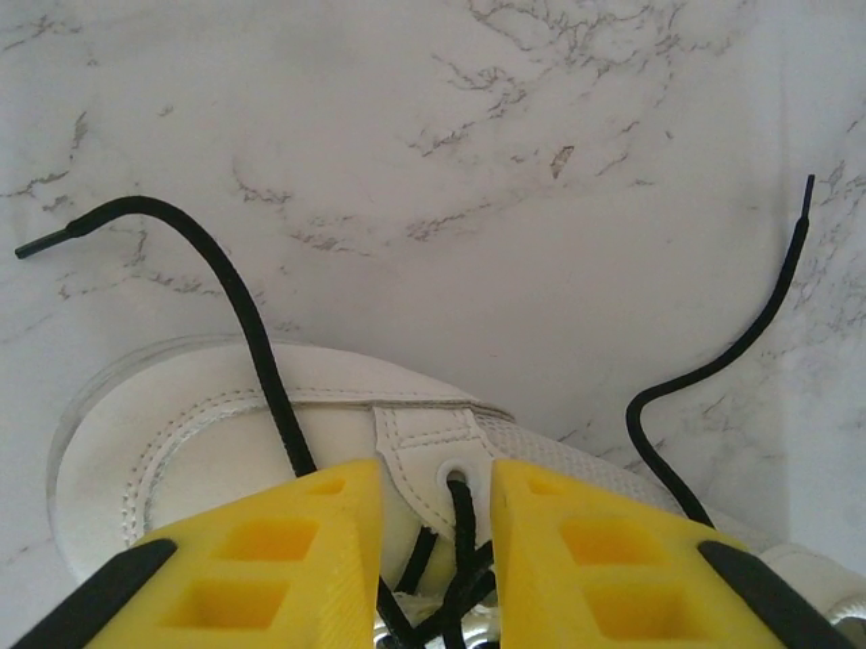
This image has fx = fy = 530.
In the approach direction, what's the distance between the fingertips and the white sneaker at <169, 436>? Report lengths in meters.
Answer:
0.009 meters.
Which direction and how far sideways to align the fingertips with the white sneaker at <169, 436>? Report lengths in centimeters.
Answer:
5.2 centimeters to the left.
